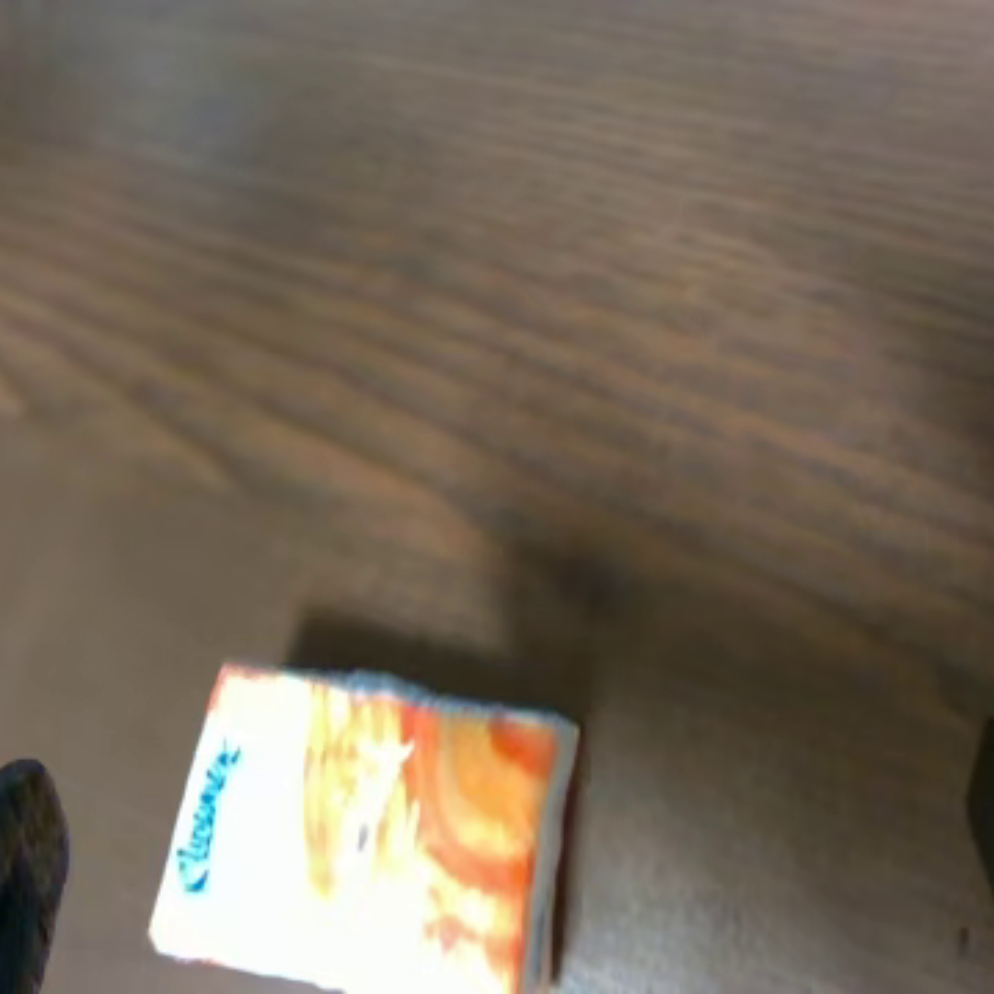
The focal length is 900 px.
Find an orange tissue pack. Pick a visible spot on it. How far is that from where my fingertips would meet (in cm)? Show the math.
Where the fingertips would meet: pixel (492, 822), depth ~ 9.5 cm
Orange tissue pack: pixel (357, 882), depth ~ 15.8 cm
Ahead = object depth - fingertip depth = 15.8 - 9.5 = 6.3 cm
Right of the fingertips ~ -2.4 cm
Down from the fingertips ~ 3.4 cm
Straight-line distance = sqrt(ahead**2 + right**2 + down**2) = sqrt(6.3**2 + (-2.4)**2 + 3.4**2) = 7.6 cm
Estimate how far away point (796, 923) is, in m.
0.167
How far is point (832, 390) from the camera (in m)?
0.202
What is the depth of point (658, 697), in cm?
18.7
